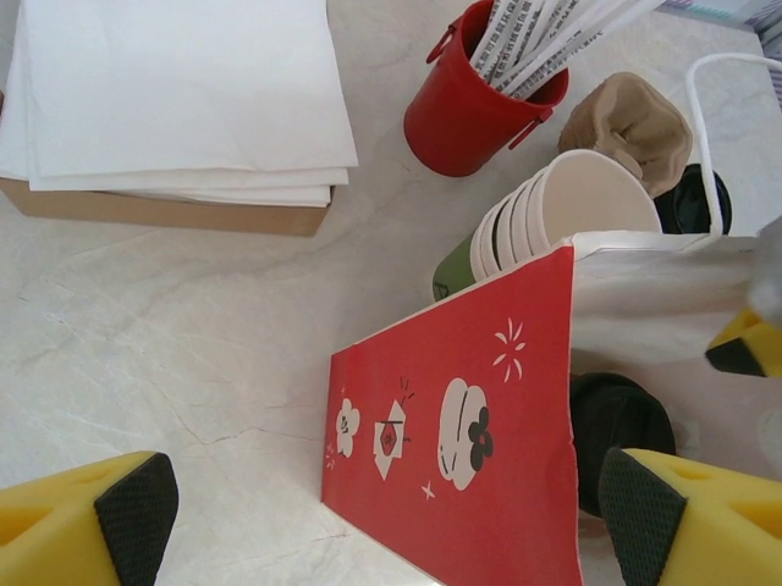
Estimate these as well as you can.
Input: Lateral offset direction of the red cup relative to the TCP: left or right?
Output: Aligning the TCP with the red cup requires a shift to the right.
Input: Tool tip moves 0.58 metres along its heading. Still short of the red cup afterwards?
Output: nope
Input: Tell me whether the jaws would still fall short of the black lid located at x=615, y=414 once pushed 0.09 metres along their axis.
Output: yep
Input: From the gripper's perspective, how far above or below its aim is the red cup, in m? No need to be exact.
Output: In the eye-in-hand camera, the up/down gap between the gripper's aim and the red cup is 0.03 metres up.
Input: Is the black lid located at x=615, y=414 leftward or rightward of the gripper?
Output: Horizontally, the black lid located at x=615, y=414 is offset from the gripper to the right.
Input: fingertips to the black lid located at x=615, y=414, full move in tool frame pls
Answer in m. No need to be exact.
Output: The fingertips will meet the black lid located at x=615, y=414 after a gripper-frame move of 0.14 metres right, 0.12 metres down and 0.16 metres forward.
